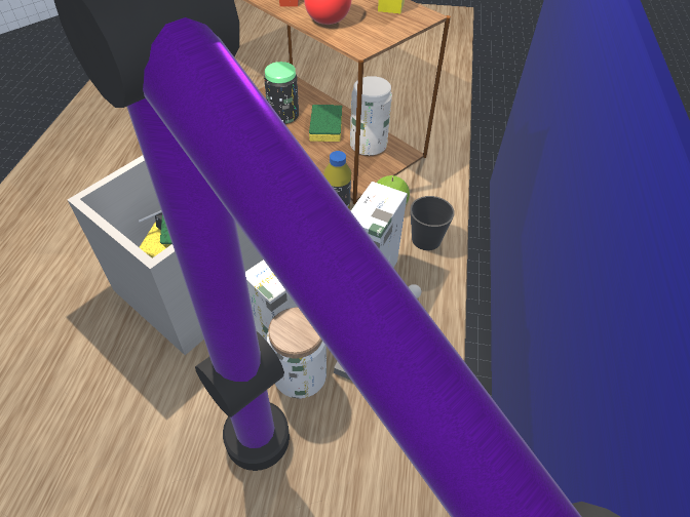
Operator: From the camera's point of view, is the sponge @ 326,123 more than 200 cm away?
Robot: no
Operator: So how far away from us is the cup @ 432,215 in this picture?
Robot: roughly 102.0 cm
Operator: For the spot at pixel 278,171 and the bottle @ 339,175, whose distance to the camera is larger?
Robot: the bottle @ 339,175
Operator: Depth check: is the spot at pixel 261,309 in front of the jar @ 372,115 from the camera's point of view?
Robot: yes
